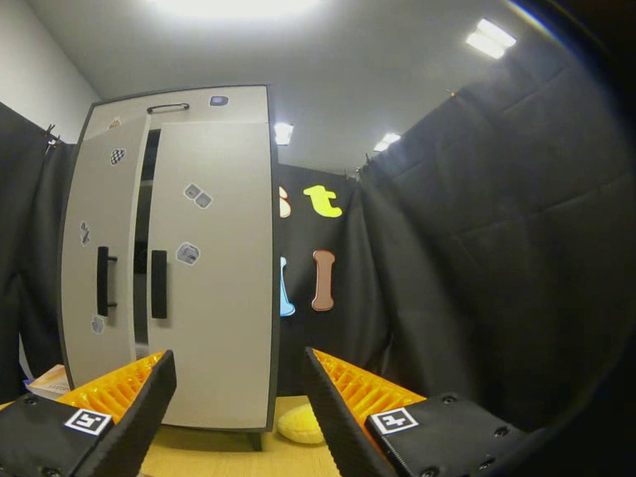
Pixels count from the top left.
Depth reading at the spot at pixel (x=297, y=410)? Reply in plain English. -> About 527 millimeters from the camera.
Checking: how far is the spot at pixel (x=265, y=315) from my camera right now? Reply in plain English. -> About 445 millimeters.
Next: the spot at pixel (x=198, y=403) or the spot at pixel (x=217, y=128), which is closer to the camera? Reply in plain English. -> It's the spot at pixel (x=198, y=403).
Please report the distance between the lens and the spot at pixel (x=236, y=325). Reply in plain English. -> Roughly 425 millimeters from the viewpoint.
